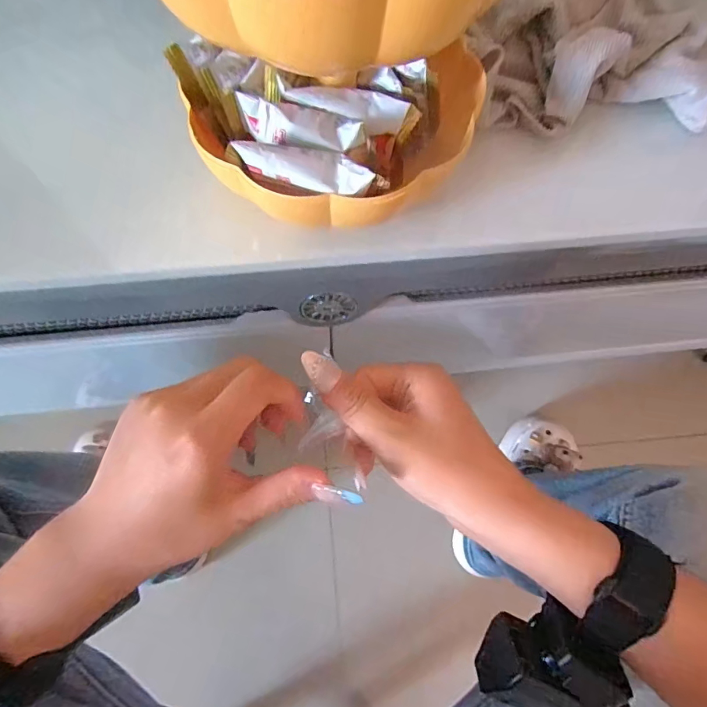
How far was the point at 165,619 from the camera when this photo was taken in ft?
2.07

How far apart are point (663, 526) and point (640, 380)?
2.018ft

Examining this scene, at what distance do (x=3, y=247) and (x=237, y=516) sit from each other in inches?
54.94

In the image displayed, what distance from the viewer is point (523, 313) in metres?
0.75

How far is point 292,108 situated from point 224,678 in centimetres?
71.1

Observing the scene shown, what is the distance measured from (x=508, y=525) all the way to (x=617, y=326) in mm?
625

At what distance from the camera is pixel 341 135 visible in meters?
0.26

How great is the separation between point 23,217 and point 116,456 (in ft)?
4.53

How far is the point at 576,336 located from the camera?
0.75m

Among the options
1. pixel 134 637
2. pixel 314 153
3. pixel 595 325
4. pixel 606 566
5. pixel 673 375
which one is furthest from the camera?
pixel 673 375

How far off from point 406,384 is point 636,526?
0.21 metres

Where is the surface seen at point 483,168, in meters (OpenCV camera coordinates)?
(0.105, -0.150, 0.370)

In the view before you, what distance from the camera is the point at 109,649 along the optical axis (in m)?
0.59

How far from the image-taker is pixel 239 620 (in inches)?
25.93

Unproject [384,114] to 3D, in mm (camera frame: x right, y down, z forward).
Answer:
(18, -138, 263)

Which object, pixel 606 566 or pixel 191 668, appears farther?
pixel 191 668

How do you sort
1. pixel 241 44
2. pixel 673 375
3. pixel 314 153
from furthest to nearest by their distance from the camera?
pixel 673 375 → pixel 314 153 → pixel 241 44

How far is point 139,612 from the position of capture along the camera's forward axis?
61.8cm

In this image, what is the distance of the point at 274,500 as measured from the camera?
0.22 m

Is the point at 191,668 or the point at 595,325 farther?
the point at 595,325

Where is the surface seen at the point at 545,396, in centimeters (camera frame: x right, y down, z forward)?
(37.2, 8.4, 88.3)

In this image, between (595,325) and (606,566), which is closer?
(606,566)

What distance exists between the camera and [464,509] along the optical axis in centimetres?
20.7
